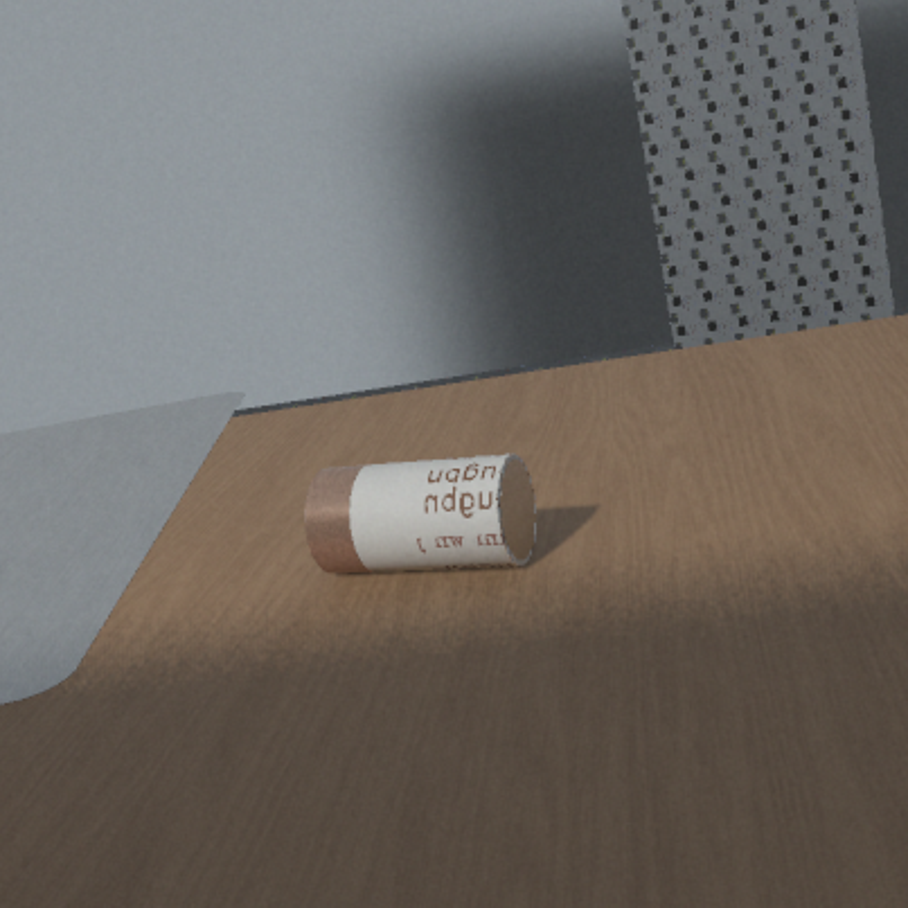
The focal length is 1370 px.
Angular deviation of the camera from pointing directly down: 76°
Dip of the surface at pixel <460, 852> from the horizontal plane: 0°
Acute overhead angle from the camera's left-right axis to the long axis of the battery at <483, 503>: 21°
